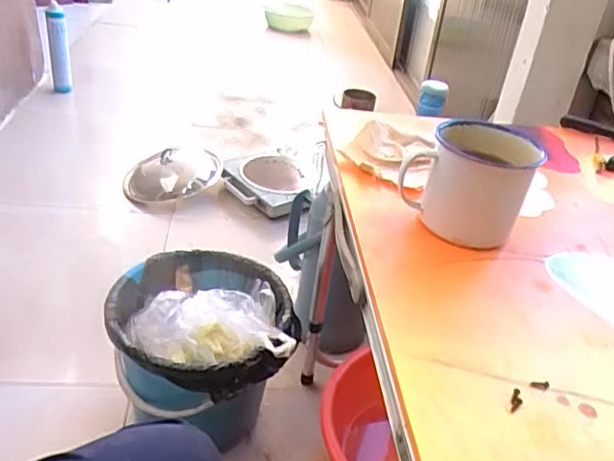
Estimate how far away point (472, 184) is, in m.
0.529
